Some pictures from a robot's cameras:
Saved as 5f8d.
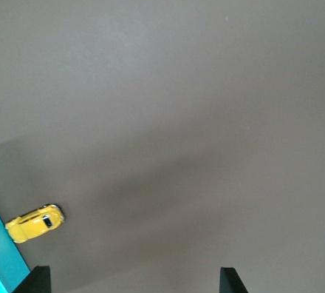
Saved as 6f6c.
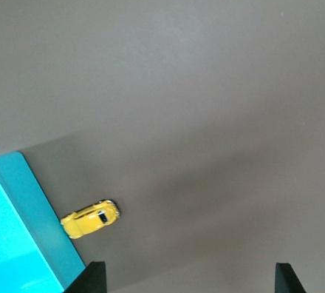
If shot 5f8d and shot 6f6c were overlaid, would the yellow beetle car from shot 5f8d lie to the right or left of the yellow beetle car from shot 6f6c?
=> left
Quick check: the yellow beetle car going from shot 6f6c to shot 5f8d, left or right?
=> left
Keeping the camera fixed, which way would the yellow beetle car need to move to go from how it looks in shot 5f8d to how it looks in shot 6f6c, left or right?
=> right
